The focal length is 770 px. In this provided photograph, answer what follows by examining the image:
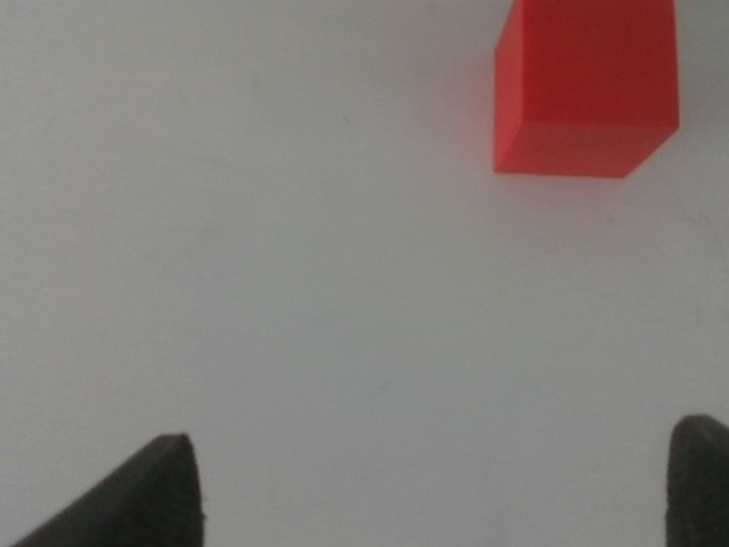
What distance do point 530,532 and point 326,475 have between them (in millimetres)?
72

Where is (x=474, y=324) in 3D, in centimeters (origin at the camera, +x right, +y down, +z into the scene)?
(3.9, 1.8, 27.3)

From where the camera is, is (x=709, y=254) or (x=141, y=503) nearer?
(x=141, y=503)

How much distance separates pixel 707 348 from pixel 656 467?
1.84 inches

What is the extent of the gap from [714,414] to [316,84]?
0.187 metres

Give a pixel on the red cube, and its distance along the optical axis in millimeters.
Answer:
(584, 76), 232 millimeters

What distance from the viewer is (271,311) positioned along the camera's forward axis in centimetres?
27.4

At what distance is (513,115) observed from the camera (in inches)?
9.68

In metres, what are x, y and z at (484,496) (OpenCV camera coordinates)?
(0.041, 0.076, 0.262)

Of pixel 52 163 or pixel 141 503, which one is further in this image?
pixel 52 163

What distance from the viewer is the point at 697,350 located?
271mm

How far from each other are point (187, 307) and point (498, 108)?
0.131 meters

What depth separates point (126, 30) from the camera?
11.65 inches

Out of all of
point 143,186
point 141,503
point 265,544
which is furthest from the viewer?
point 143,186

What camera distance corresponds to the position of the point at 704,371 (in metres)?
0.270

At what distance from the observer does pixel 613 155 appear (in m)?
0.256

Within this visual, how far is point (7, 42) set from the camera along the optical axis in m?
0.294

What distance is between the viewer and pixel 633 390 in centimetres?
26.8
